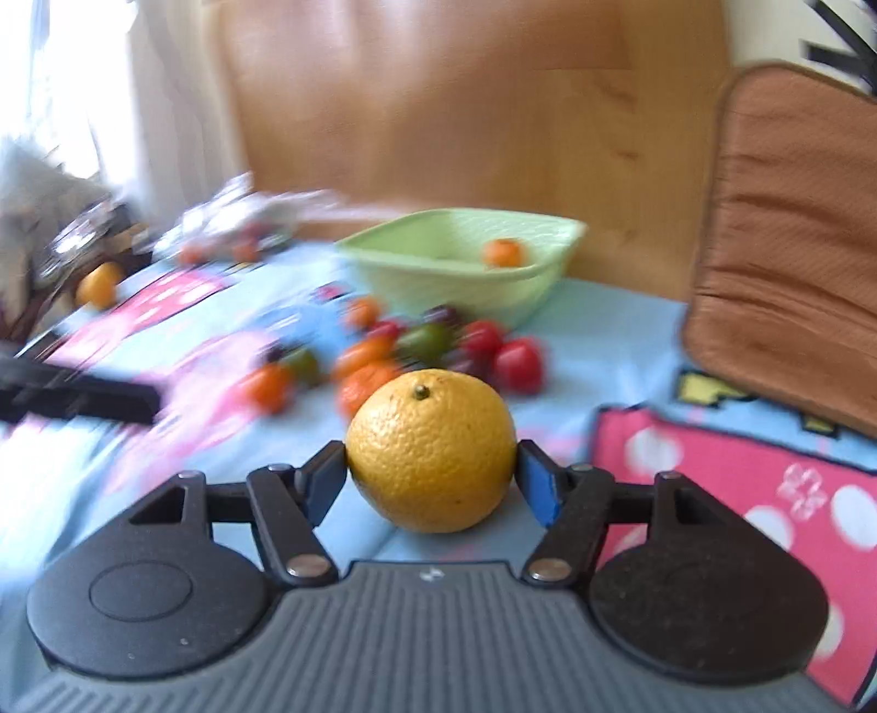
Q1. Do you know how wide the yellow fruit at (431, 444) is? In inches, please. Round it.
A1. 2 inches.

